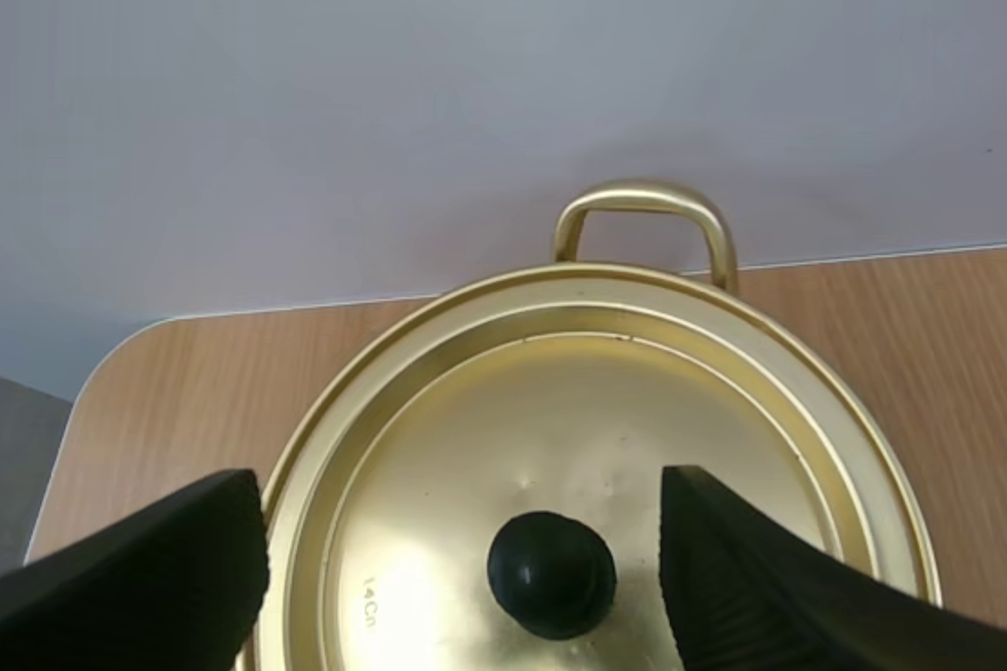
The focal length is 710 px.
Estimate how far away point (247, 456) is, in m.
0.29
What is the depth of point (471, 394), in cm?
20.1
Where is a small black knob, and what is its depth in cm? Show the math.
Position in the image: (553, 573)
Edges: (504, 525), (600, 620)
Span in the image = √((600 − 504)² + (620 − 525)²) = 135 px
Physical span ≈ 3.0 cm
Distance = focal length × physical span / span in the image = 710 × 3.0 / 135 = 15.8 cm
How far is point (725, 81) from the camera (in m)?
0.19
